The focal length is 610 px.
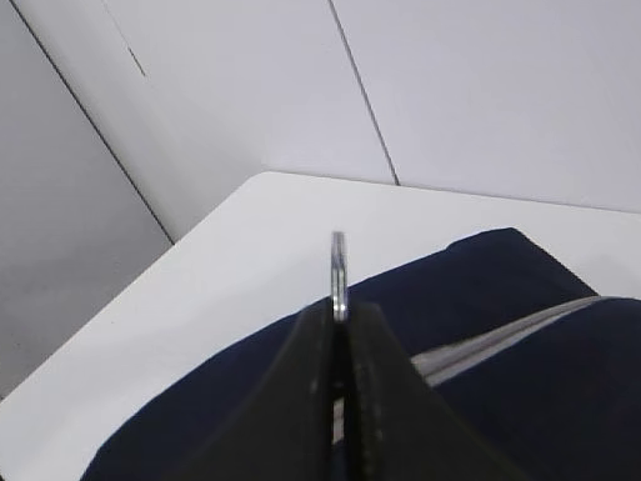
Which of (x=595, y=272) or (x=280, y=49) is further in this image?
(x=280, y=49)

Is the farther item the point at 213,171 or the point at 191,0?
the point at 213,171

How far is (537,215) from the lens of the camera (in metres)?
0.60

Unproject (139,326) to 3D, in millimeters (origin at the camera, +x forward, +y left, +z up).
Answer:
(702, 202, -96)

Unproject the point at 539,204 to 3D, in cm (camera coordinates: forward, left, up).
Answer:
(61.0, -22.0, 3.6)

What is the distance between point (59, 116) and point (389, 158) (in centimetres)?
72.5

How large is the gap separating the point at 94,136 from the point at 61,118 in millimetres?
72

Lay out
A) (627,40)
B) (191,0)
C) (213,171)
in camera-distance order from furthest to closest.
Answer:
(213,171) > (191,0) > (627,40)

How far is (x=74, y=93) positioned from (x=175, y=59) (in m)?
0.39

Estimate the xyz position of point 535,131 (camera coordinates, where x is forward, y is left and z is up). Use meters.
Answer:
(0.558, -0.199, 0.101)

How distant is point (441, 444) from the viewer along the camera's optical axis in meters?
0.07

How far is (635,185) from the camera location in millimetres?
531

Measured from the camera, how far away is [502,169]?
24.23 inches

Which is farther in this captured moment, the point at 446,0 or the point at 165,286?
the point at 165,286

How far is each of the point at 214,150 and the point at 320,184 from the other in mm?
236

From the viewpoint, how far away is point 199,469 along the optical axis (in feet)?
0.23

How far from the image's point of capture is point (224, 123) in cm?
89.2

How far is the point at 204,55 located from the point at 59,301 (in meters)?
0.66

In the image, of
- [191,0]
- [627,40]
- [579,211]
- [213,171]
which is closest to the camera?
[627,40]

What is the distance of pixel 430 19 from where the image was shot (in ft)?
1.80

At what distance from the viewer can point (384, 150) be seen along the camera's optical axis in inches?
28.04

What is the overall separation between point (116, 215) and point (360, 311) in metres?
1.25

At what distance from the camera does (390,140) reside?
0.69 m
